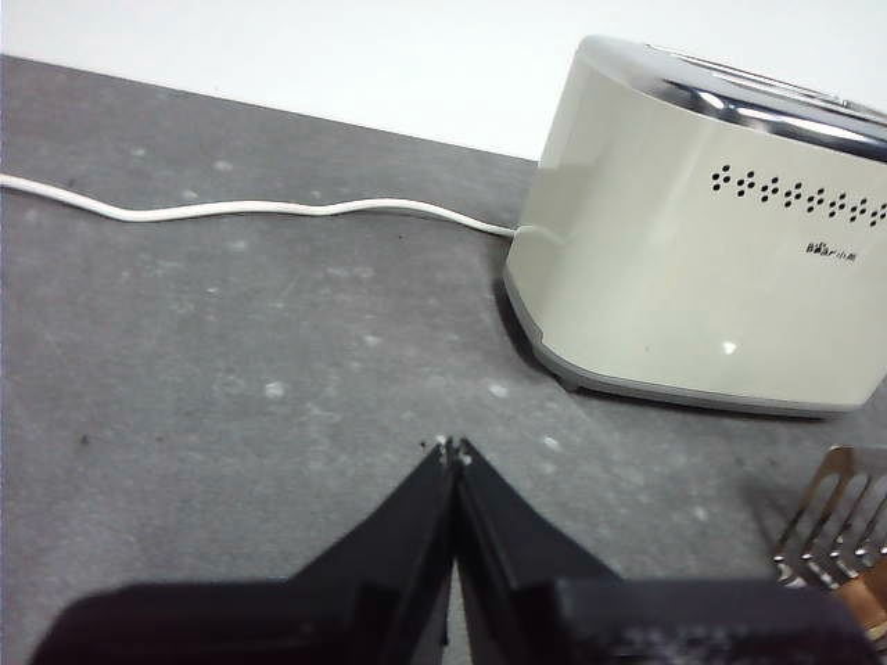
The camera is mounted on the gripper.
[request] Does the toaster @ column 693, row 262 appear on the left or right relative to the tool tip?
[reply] Right.
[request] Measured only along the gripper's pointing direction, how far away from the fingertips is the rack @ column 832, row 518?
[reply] 6.7 inches.
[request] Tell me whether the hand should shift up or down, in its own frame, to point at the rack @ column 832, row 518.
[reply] Down.
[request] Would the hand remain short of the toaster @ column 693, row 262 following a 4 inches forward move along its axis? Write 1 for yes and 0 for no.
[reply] 1
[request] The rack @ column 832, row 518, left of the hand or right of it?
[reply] Right.
